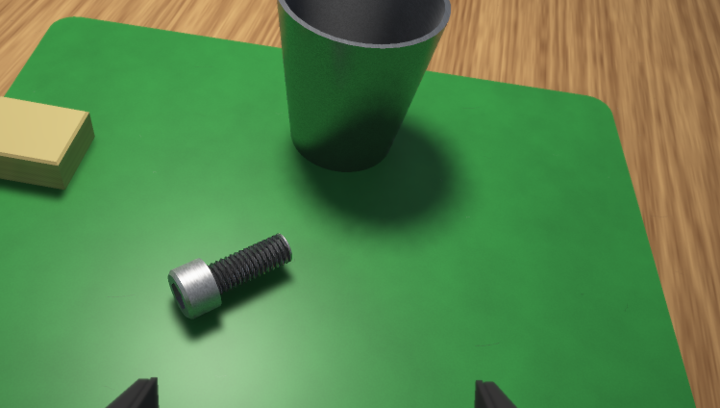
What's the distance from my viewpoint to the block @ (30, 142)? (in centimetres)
33.4
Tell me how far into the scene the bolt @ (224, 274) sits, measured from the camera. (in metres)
0.302
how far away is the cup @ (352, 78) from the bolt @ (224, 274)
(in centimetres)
11.2
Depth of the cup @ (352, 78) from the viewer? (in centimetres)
31.6
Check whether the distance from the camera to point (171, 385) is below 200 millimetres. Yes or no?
no
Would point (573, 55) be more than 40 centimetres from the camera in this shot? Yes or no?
yes
